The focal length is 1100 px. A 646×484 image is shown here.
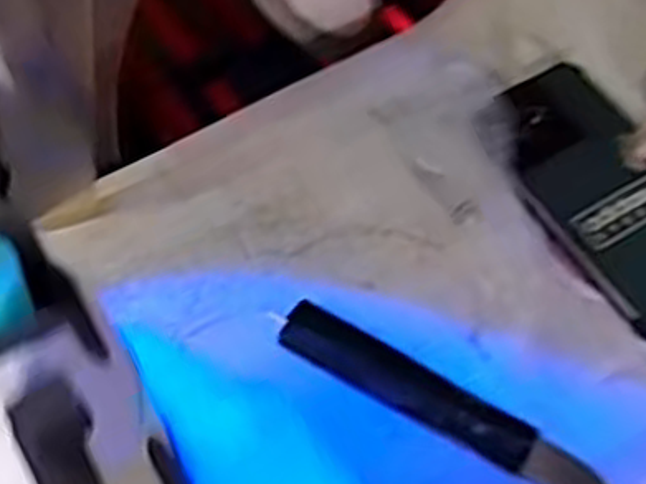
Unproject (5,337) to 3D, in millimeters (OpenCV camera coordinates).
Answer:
(-76, 23, 259)

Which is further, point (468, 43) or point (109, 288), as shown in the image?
point (468, 43)

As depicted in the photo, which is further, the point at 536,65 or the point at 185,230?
the point at 536,65

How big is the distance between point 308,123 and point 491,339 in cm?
17.2

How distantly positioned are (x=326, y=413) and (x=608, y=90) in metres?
0.268

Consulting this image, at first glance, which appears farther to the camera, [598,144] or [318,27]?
[318,27]

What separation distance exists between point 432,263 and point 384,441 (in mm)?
111

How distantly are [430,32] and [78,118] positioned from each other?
253 millimetres

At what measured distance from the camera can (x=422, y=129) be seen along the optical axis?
25.46 inches

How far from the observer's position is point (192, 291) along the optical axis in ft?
1.915

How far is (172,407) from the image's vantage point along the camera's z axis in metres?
0.398

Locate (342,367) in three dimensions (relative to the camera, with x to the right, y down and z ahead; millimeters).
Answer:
(9, 62, 557)

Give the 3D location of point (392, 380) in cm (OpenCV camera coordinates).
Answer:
(3.3, 6.7, 55.1)

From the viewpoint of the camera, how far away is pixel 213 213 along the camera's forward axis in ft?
2.019

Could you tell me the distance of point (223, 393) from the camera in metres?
0.406

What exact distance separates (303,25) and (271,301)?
0.751ft

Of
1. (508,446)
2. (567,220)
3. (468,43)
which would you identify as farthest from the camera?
(468,43)

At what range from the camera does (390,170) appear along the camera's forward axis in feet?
2.079

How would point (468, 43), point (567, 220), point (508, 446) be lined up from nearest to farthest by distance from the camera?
point (508, 446) < point (567, 220) < point (468, 43)

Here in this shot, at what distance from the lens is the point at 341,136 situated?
0.651 metres

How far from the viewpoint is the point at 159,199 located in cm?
61.6

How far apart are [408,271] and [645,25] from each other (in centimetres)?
20.1

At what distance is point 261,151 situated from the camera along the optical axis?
25.18 inches
